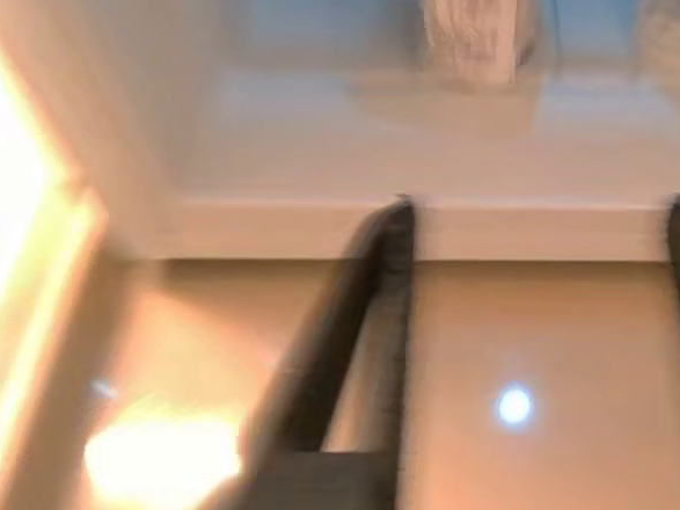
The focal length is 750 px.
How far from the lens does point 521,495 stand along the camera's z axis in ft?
0.875

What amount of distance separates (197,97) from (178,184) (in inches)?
1.36

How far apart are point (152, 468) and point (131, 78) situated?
141 mm

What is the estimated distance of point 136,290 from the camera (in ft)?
1.109

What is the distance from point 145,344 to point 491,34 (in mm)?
184

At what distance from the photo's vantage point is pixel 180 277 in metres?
0.340

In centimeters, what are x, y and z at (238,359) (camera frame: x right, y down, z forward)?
(-3.9, 4.2, 31.4)

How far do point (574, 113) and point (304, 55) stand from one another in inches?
4.52

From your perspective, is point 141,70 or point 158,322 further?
point 158,322

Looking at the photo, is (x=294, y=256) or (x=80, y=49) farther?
(x=294, y=256)

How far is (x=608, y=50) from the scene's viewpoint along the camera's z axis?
30.3 cm

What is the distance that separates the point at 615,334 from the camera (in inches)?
11.54

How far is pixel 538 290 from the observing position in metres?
0.309

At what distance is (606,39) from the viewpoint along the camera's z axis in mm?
306

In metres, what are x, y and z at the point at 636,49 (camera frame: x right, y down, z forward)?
(0.124, -0.087, 0.302)

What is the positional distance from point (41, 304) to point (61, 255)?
0.072ft

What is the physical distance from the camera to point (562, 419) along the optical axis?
0.914ft

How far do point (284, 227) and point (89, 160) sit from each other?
7.1cm

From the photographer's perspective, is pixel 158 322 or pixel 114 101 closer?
pixel 114 101

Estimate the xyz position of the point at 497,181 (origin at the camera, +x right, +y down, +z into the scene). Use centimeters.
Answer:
(6.0, -2.8, 28.2)

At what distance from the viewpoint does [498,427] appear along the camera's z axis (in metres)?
0.281
